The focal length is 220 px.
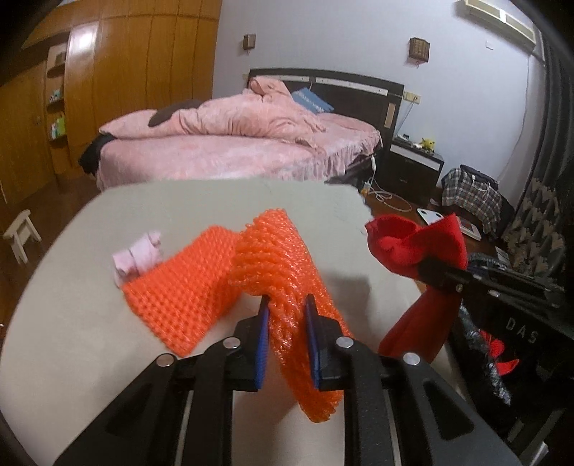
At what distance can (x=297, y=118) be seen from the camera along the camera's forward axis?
100.8 cm

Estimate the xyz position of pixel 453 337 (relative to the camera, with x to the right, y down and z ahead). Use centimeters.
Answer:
(17.6, 9.9, 16.8)

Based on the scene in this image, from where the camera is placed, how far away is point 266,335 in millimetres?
87

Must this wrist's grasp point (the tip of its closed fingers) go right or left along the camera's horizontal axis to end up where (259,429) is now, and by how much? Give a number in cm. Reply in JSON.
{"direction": "left", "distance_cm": 2.0}

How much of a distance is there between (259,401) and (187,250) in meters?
0.17

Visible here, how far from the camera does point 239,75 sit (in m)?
2.36

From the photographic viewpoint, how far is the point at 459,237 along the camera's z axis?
0.12 m

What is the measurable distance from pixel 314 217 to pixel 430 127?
2.05 meters

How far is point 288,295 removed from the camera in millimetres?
108

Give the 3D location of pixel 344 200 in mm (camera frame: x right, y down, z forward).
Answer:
(109, -83, 402)

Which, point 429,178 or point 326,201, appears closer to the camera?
point 326,201

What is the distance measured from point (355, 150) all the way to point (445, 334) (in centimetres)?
140.7

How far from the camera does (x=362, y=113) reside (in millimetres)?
1790

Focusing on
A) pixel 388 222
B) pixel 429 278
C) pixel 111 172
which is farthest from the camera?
pixel 111 172

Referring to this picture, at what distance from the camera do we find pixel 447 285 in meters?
0.11

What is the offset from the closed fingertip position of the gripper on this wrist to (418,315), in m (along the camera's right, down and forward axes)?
(0.094, 0.016, 0.000)

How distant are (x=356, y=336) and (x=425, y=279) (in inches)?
3.47

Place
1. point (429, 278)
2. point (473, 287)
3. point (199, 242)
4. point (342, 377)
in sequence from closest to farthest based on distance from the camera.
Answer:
1. point (342, 377)
2. point (473, 287)
3. point (429, 278)
4. point (199, 242)

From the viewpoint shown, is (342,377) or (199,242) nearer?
(342,377)

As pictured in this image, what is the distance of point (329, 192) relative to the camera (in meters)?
0.42

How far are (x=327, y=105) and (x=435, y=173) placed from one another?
1.25 metres

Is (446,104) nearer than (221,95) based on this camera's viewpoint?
Yes

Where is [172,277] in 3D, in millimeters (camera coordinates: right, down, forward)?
(-114, 33, 196)

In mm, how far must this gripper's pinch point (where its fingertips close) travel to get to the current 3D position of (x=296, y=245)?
36

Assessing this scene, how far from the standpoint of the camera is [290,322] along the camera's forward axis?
0.329 ft

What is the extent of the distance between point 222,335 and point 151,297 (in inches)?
2.95

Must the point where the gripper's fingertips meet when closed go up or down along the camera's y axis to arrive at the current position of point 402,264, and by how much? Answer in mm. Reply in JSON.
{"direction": "up", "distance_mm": 21}
